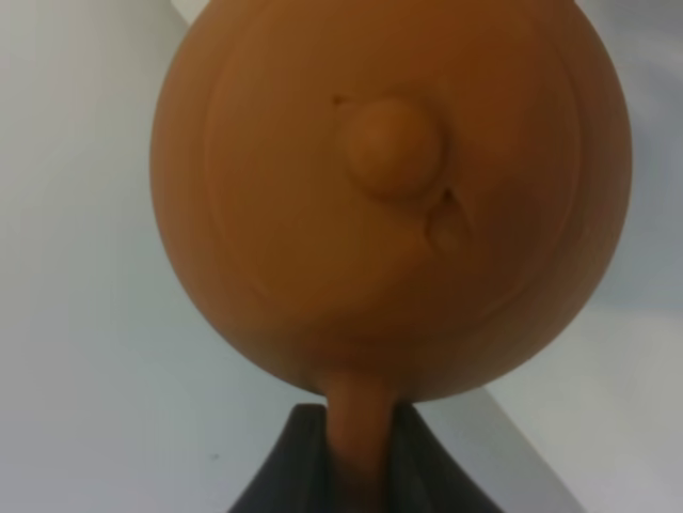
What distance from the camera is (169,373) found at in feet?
0.880

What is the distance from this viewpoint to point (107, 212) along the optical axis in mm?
260

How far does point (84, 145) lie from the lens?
0.256 metres

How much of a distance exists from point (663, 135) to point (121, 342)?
0.689 ft

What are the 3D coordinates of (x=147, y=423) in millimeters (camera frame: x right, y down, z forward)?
(-80, 71, 273)

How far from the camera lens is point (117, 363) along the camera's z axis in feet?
0.882

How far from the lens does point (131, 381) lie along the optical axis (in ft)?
0.885

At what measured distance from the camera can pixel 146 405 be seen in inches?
10.69

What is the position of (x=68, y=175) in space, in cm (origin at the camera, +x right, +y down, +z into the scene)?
(-10.7, -3.0, 25.8)

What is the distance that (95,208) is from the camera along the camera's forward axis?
0.260 metres

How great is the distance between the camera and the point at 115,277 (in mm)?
263

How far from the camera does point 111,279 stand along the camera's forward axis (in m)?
0.263

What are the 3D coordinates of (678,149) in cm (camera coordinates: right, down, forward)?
(9.2, -2.8, 17.9)
